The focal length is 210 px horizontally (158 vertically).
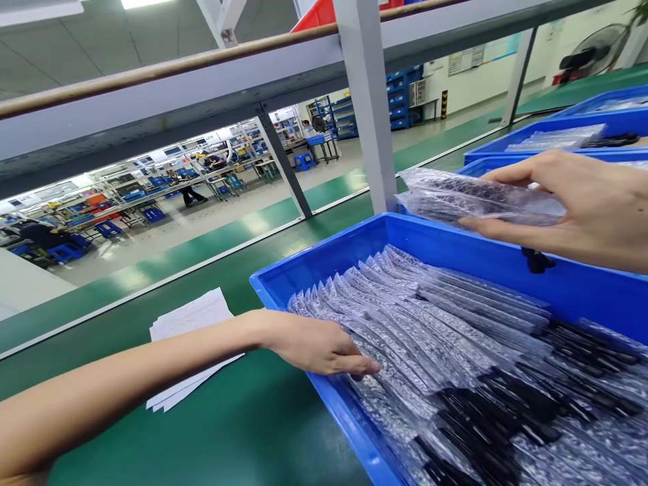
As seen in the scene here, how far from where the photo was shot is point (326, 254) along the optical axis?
47.1cm

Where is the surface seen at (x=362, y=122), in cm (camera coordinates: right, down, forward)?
(6.6, -29.1, 40.2)

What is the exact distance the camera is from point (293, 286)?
0.462m

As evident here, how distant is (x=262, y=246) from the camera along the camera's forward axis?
820 mm

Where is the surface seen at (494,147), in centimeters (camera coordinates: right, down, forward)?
(52.0, -39.7, 77.9)

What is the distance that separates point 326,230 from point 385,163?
1.493 feet

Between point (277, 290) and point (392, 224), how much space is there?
12.16 inches

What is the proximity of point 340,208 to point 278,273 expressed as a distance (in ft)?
2.208

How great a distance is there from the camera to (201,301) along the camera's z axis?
58.4 cm

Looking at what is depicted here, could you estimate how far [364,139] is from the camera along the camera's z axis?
1.379 ft

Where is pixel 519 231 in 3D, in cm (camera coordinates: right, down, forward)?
(14.9, -1.2, 19.9)

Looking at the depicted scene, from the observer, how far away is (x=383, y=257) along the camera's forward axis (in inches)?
20.43

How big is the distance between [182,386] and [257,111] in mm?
963

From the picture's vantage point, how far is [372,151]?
435 mm

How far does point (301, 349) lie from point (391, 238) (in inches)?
15.99

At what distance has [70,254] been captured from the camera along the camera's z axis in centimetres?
375.0

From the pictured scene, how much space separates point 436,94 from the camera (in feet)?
18.108
